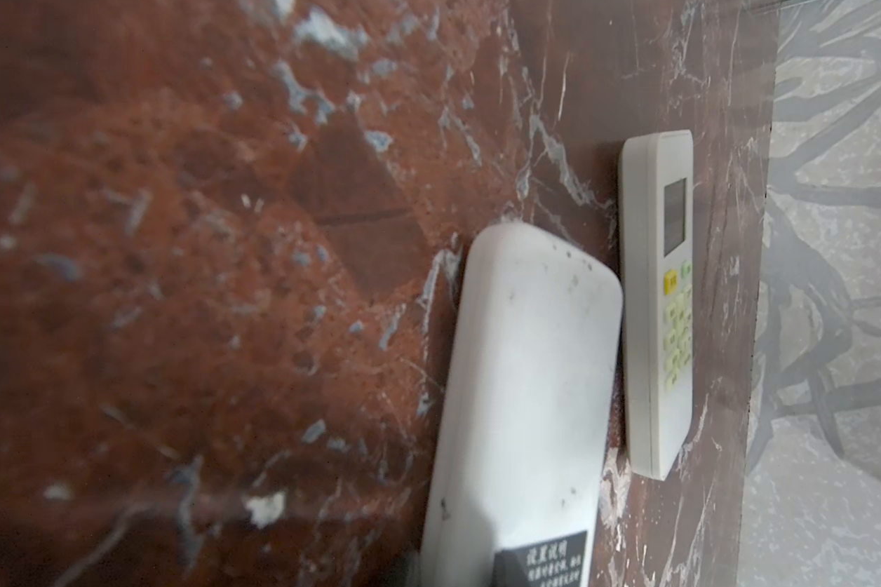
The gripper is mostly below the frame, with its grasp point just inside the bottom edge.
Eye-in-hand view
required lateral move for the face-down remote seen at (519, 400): right
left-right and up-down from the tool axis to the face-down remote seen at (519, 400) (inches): 0.6 right, then 1.1 up
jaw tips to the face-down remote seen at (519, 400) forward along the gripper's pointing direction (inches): 0.8
